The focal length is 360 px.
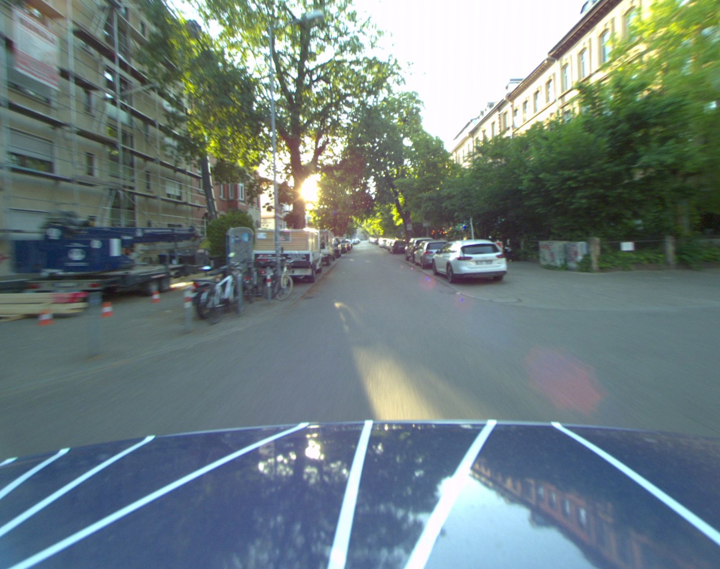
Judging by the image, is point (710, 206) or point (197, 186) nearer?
point (710, 206)

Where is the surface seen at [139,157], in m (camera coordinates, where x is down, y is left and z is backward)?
(-6.55, 11.25, -18.25)

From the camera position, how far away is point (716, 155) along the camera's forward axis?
35.8 ft

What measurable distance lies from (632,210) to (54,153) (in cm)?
2146

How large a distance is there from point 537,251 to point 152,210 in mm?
20702

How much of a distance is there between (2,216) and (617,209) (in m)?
20.6

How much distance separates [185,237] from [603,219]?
647 inches

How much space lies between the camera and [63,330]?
799 cm

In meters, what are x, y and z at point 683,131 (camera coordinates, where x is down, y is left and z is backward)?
(-4.90, -10.34, -10.81)

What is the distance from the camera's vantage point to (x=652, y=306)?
831 cm

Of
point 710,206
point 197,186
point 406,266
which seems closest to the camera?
point 710,206

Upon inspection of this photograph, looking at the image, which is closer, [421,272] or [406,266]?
[421,272]

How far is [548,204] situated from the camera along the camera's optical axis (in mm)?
14544

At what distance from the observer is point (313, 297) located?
38.5 ft

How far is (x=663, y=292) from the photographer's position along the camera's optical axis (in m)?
9.74

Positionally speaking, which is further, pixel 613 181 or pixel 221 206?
pixel 221 206

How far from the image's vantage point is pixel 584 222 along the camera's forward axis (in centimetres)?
1303

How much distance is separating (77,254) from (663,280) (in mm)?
16653

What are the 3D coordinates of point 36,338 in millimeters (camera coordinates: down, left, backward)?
(977, 6216, -7388)

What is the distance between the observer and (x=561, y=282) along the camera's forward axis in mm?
12208

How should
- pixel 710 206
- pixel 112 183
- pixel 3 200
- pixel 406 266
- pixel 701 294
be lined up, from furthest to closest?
pixel 406 266, pixel 112 183, pixel 710 206, pixel 3 200, pixel 701 294

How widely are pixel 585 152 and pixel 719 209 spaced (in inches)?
222

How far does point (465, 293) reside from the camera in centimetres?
1147
